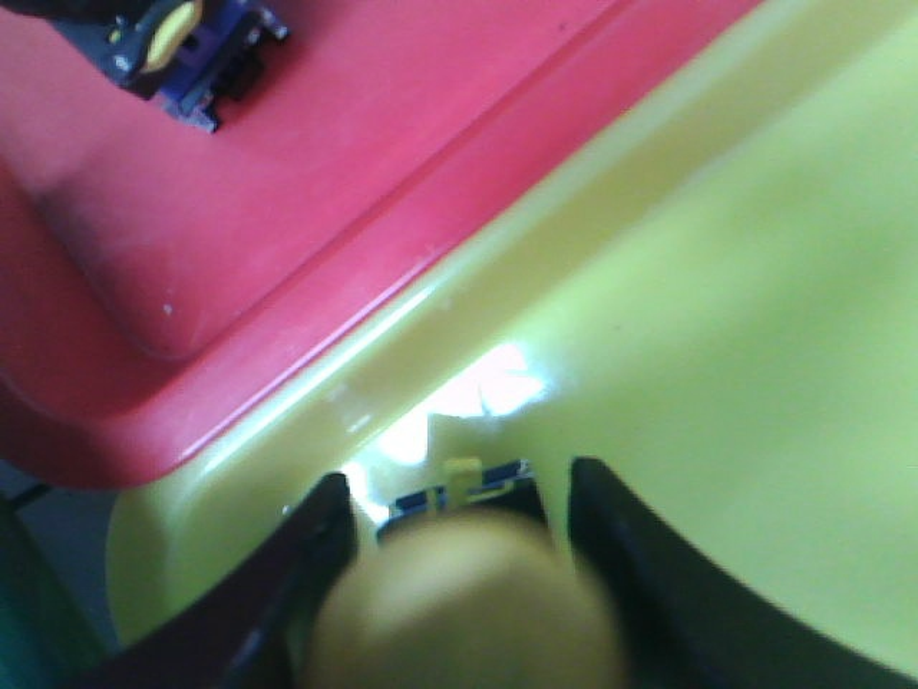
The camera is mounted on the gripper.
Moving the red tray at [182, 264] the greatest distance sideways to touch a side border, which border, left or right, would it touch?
right

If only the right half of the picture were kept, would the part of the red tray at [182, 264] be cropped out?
yes

